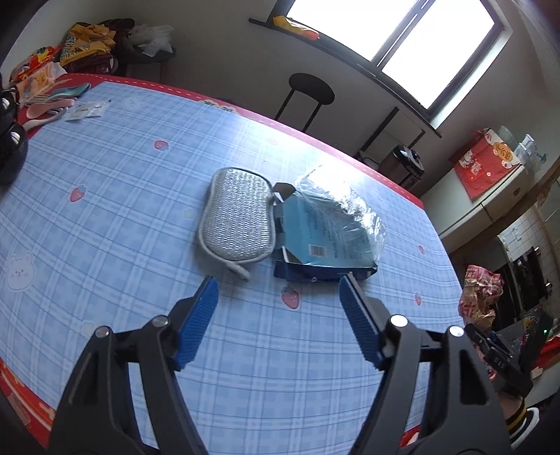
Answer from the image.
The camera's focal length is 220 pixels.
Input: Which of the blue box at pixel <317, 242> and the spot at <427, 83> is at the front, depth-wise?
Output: blue box at pixel <317, 242>
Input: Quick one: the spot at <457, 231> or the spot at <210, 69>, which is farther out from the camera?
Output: spot at <457, 231>
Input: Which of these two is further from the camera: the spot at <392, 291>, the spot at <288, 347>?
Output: spot at <392, 291>
